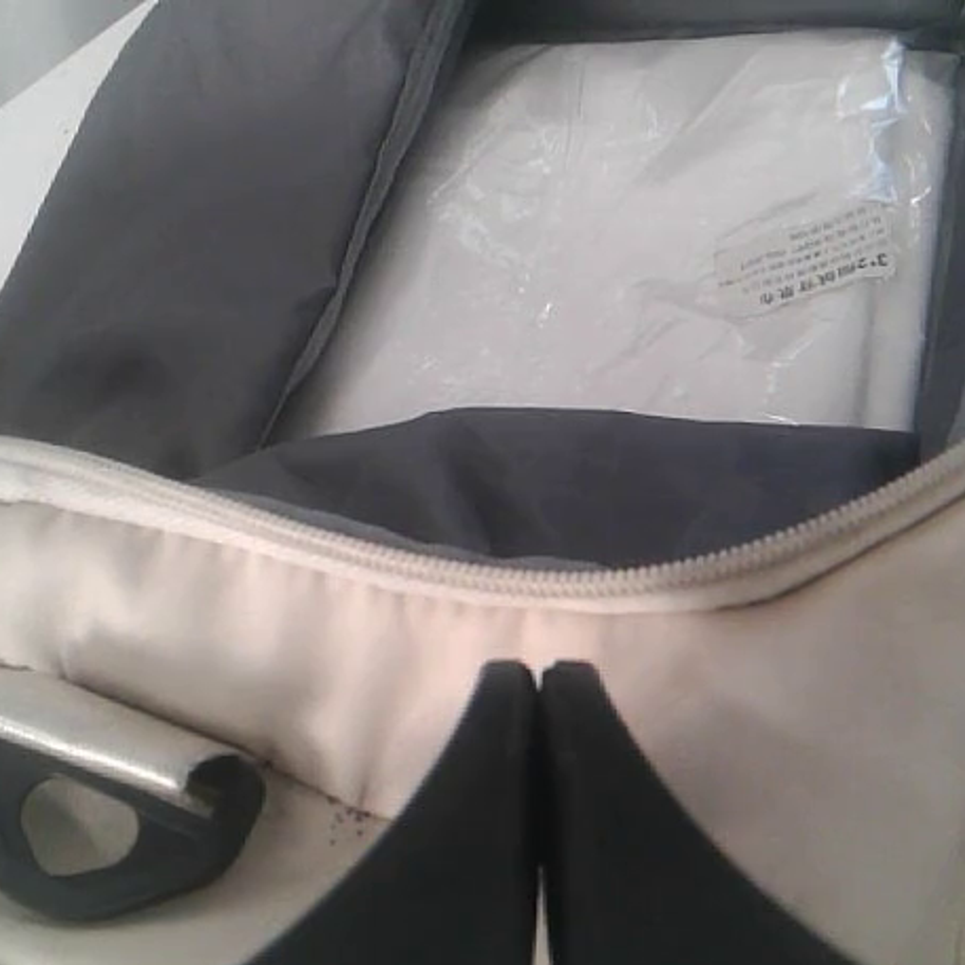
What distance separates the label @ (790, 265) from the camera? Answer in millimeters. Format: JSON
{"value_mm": 303}

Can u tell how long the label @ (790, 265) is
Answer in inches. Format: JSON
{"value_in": 1.9}

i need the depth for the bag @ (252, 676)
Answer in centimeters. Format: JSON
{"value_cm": 14.8}

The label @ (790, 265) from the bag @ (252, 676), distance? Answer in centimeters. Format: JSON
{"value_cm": 21.2}

